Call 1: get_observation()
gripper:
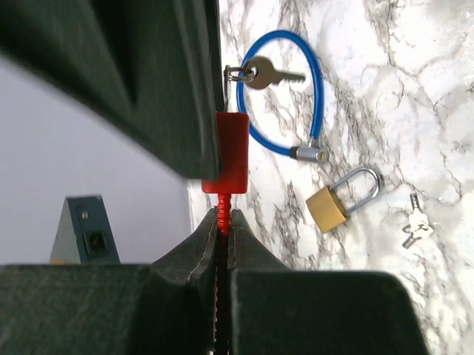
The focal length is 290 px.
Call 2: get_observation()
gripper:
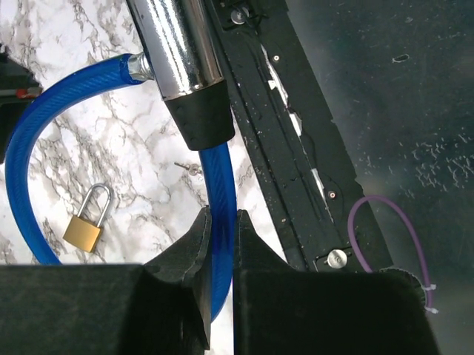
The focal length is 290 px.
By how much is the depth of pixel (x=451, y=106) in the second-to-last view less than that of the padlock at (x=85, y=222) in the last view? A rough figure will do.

0.18 m

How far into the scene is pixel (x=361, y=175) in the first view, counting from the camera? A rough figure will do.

~0.39 m

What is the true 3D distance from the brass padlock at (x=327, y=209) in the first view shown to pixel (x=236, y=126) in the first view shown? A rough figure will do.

~0.34 m

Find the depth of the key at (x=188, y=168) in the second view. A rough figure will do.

~0.49 m

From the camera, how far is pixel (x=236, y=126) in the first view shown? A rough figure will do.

~0.11 m

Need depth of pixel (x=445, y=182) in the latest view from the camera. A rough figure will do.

~0.44 m

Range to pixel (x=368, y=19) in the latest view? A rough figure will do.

~0.47 m

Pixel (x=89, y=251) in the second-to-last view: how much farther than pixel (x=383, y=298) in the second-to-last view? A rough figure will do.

~0.30 m

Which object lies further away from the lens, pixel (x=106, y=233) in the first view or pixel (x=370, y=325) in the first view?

pixel (x=106, y=233) in the first view

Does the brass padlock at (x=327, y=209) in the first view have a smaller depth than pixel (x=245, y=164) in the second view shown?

yes

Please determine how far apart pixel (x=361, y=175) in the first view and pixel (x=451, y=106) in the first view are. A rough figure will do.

~0.13 m

